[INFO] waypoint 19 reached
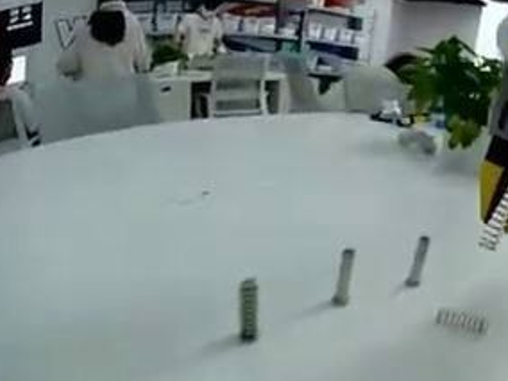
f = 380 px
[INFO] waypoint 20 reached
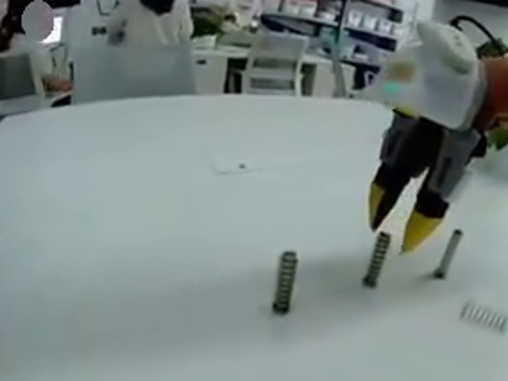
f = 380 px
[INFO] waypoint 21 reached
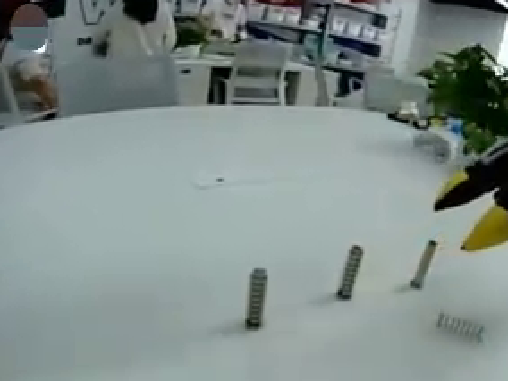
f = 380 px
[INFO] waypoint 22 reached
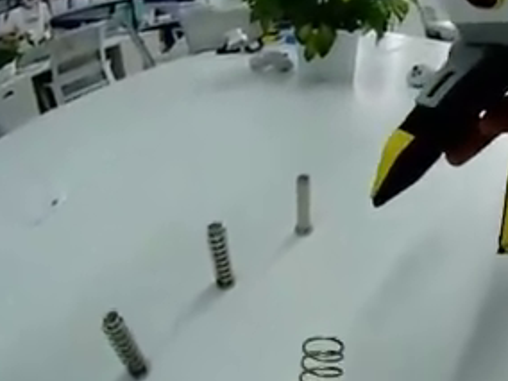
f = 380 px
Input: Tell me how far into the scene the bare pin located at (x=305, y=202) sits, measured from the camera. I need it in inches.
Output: 13.6 in
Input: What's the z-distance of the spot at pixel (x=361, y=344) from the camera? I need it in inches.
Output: 9.5 in
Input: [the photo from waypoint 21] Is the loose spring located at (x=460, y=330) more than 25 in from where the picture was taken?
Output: Nope
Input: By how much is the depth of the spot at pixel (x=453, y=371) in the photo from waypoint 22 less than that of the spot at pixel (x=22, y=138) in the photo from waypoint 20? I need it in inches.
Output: 20.6 in
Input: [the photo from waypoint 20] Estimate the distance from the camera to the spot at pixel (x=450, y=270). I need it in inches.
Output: 15.6 in
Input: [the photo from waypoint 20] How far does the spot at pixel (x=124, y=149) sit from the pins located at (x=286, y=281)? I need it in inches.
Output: 18.9 in
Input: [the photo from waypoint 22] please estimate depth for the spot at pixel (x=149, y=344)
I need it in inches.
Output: 10.3 in
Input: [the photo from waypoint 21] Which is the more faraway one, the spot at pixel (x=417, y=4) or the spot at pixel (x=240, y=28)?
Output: The spot at pixel (x=417, y=4)
